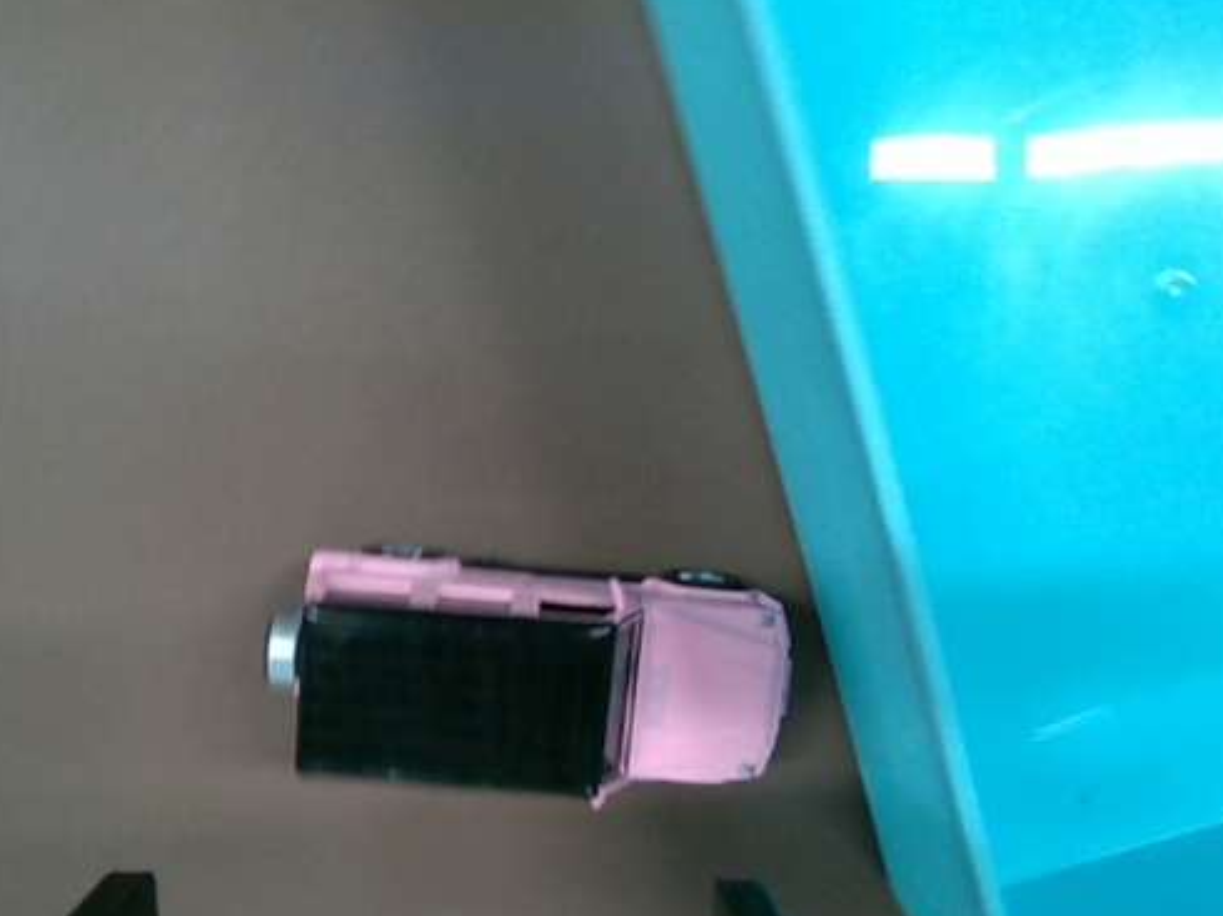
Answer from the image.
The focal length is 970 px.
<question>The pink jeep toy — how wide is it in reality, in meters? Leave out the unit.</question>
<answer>0.054</answer>
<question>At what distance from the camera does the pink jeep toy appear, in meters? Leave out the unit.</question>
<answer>0.226</answer>
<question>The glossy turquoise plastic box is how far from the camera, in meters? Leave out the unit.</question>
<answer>0.253</answer>
